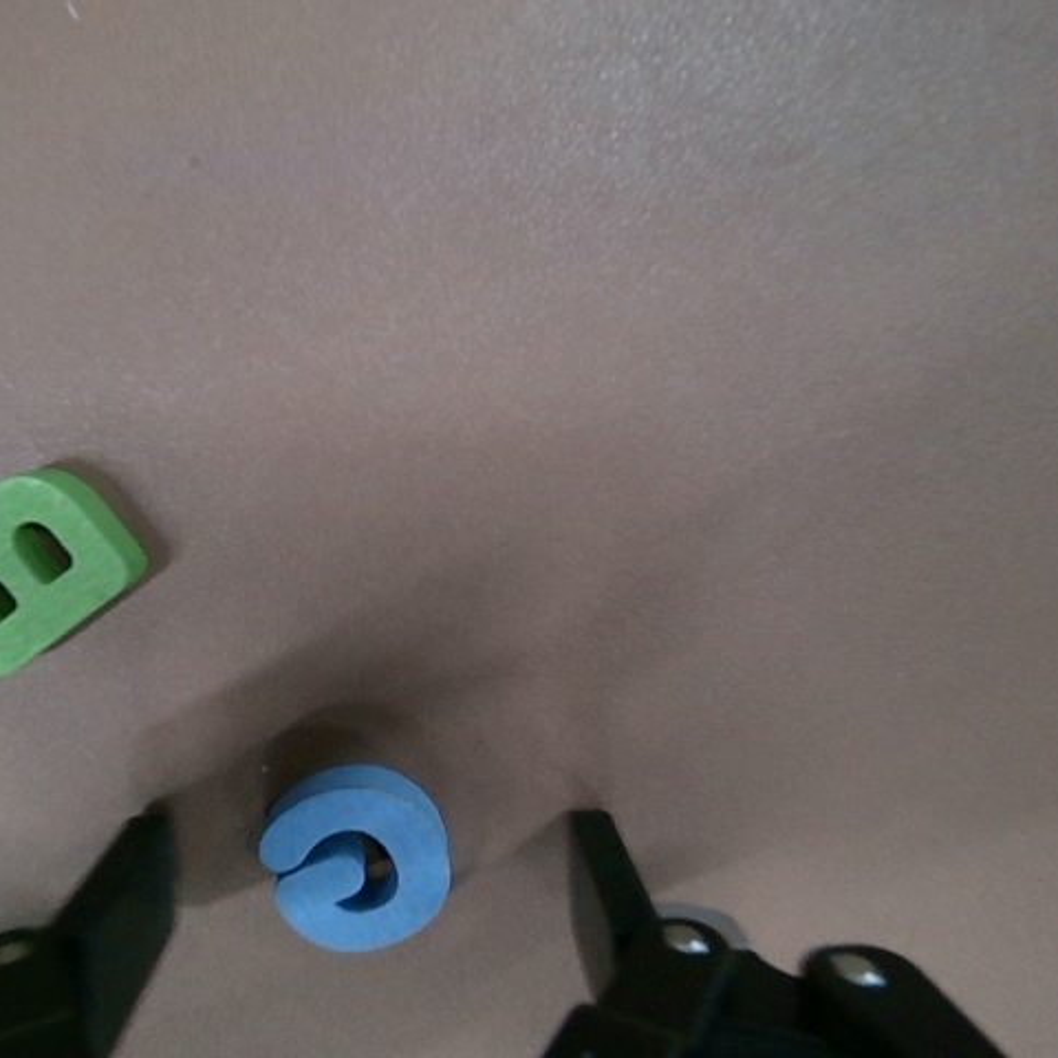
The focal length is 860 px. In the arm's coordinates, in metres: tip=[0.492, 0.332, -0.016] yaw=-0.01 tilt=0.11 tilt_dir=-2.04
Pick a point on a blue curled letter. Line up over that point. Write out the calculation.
Blue curled letter: pixel (355, 856)
Going straight down, the gripper lands at: (369, 842)
Offset right in the image ≈ -0.001 m
Offset up in the image ≈ 0.007 m
Image right, in the arm's axes = (cos(yaw), sin(yaw)) = (cos(-0.01), sin(-0.01)) = (1.000, -0.010)
Image up, in the arm's axes = (-sin(yaw), cos(yaw)) = (0.010, 1.000)
Move = offset right × image right + offset up × image up = -0.001 × (1.000, -0.010) + 0.007 × (0.010, 1.000) = (-0.001, 0.007) m
Target = tip + move = (0.492, 0.332) + (-0.001, 0.007) = (0.491, 0.339) m
Distance to move = √((-0.001)² + 0.007²) = 0.007 m
Lined up to begin with (within 0.02 m)? 0.007 < 0.02, so yes
